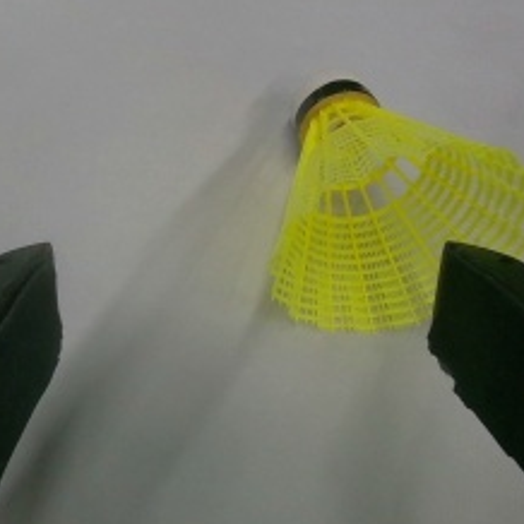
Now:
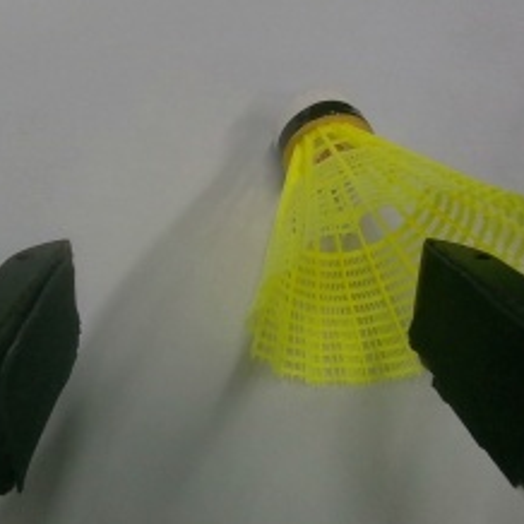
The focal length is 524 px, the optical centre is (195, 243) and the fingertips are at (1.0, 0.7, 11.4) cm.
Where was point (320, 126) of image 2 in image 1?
[334, 102]
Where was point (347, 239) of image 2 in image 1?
[355, 204]
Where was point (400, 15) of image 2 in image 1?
[406, 7]
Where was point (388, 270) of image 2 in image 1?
[392, 233]
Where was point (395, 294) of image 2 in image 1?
[398, 254]
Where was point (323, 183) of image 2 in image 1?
[337, 150]
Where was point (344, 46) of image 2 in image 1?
[355, 33]
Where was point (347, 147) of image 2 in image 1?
[359, 118]
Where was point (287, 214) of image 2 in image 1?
[304, 179]
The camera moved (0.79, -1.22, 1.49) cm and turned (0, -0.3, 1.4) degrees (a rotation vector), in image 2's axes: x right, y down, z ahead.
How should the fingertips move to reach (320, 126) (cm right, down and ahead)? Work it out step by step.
Same point in image 1: (334, 102)
Lens distortion: small
Corrected for the turn = (334, 102) rotated by (0, 0.3, -1.4) degrees = (333, 98)
Shift in y = 98 − 126 = -28 px
Pixels from centre = 98 − 243 = -145 px
Depth = (focal length × move down − pixels from centre × move ahead) ÷ shift = (524 × (-1.22) − (-145) × 1.49) ÷ (-28) = (-639.28 − (-216.05)) ÷ (-28) = -423.23 ÷ (-28) = 15.1 cm
Right of the camera = (x − centre x) × depth ÷ focal length = (320 − 195) × 15.1 ÷ 524 = 3.6 cm
Down from the camera = (y − centre y) × depth ÷ focal length = (126 − 243) × 15.1 ÷ 524 = -3.4 cm
Offset = (right, down, depth) − fingertips = (3.6, -3.4, 15.1) − (1.0, 0.7, 11.4) = (2.6, -4.1, 3.7) cm
Would the fingertips close on that exact spot? no
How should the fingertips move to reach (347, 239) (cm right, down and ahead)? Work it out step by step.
Same point in image 1: (355, 204)
Lens distortion: small
Corrected for the turn = (355, 204) rotated by (0, 0.3, -1.4) degrees = (357, 200)
Shift in y = 200 − 239 = -39 px
Pixels from centre = 200 − 243 = -43 px
Depth = (focal length × move down − pixels from centre × move ahead) ÷ shift = (524 × (-1.22) − (-43) × 1.49) ÷ (-39) = (-639.28 − (-64.07)) ÷ (-39) = -575.21 ÷ (-39) = 14.7 cm
Right of the camera = (x − centre x) × depth ÷ focal length = (347 − 195) × 14.7 ÷ 524 = 4.3 cm
Down from the camera = (y − centre y) × depth ÷ focal length = (239 − 243) × 14.7 ÷ 524 = -0.1 cm
Offset = (right, down, depth) − fingertips = (4.3, -0.1, 14.7) − (1.0, 0.7, 11.4) = (3.3, -0.8, 3.3) cm
Would the fingertips close on that exact spot? no
